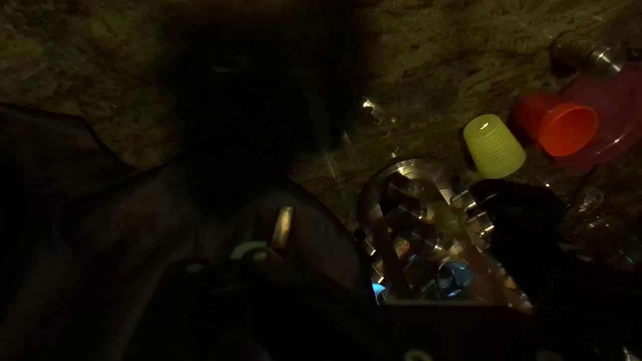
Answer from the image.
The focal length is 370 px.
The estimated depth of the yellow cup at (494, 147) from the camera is 56.5cm.
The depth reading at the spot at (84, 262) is 54.3cm.
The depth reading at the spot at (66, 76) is 47.8cm.
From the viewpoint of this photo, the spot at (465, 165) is 65.2cm away.
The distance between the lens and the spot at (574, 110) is 51.4cm.
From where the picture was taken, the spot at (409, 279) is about 50.9cm away.
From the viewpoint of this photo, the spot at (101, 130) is 52.4cm away.
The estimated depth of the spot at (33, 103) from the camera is 49.0cm.
